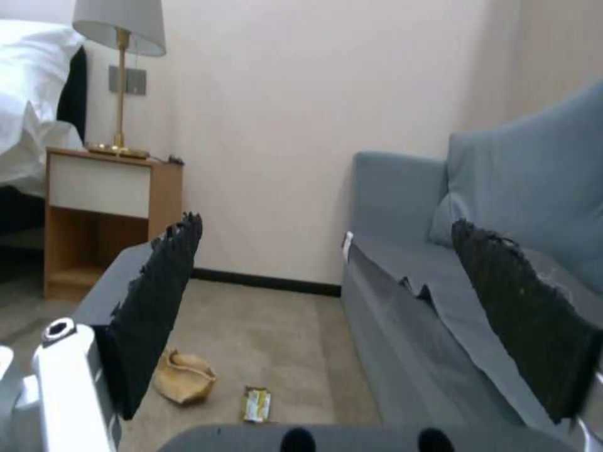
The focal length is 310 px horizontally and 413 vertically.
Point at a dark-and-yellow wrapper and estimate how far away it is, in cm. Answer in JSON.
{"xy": [257, 404], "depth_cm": 80.1}
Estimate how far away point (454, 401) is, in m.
0.427
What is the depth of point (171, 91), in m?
1.527
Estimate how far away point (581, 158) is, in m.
0.891
